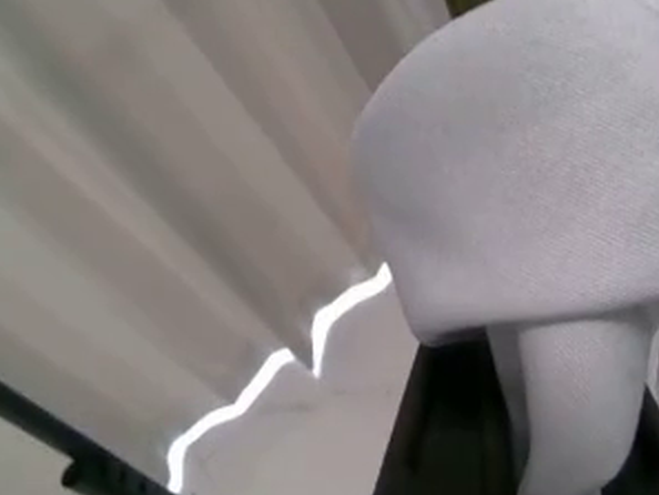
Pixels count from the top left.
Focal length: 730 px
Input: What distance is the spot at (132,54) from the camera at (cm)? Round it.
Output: 120 centimetres
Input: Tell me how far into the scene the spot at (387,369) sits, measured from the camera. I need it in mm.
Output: 1490 millimetres
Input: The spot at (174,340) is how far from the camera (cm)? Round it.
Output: 150 centimetres
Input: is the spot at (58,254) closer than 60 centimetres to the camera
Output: no
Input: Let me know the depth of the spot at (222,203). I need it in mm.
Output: 1403 millimetres
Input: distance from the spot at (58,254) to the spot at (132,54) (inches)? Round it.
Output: 14 inches
